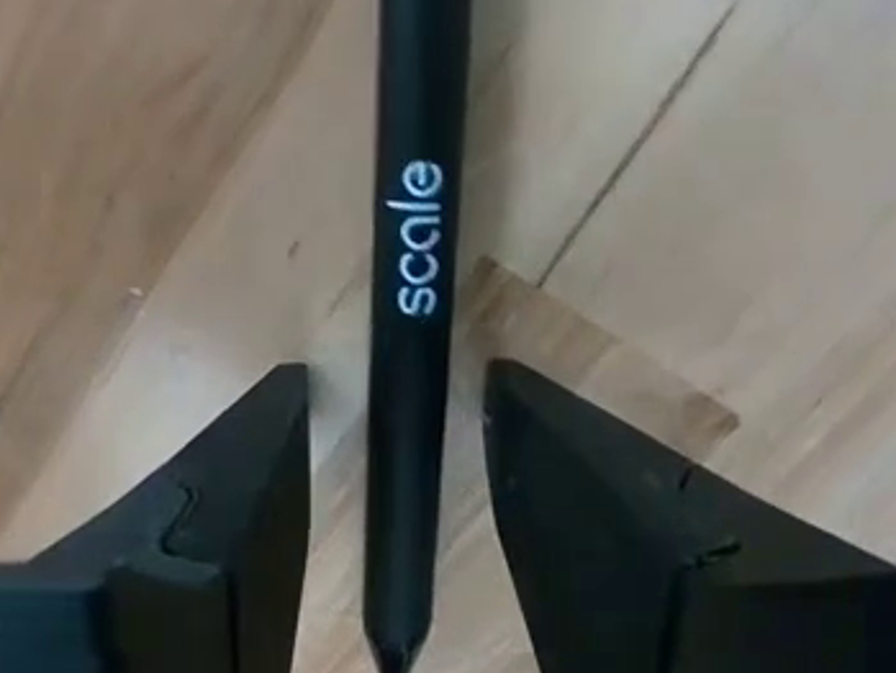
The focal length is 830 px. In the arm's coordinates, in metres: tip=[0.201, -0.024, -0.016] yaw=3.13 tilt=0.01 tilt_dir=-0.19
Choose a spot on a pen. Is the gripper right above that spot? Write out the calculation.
Pen: pixel (412, 227)
Going straight down, the gripper lands at: (411, 404)
Error right in the picture ≈ -0.001 m
Error up in the picture ≈ 0.028 m
Picture right, in the arm's axes = (cos(yaw), sin(yaw)) = (cos(3.13), sin(3.13)) = (-1.000, 0.012)
Picture up, in the arm's axes = (-sin(yaw), cos(yaw)) = (-0.012, -1.000)
Move = error right · picture right + error up · picture up = -0.001 · (-1.000, 0.012) + 0.028 · (-0.012, -1.000) = (0.001, -0.028) m
New position = tip + move = (0.201, -0.024) + (0.001, -0.028) = (0.202, -0.052) m
Length of the move = √(0.001² + (-0.028)²) = 0.028 m
Lined up (within 0.02 m)? 0.028 ≥ 0.02, so no
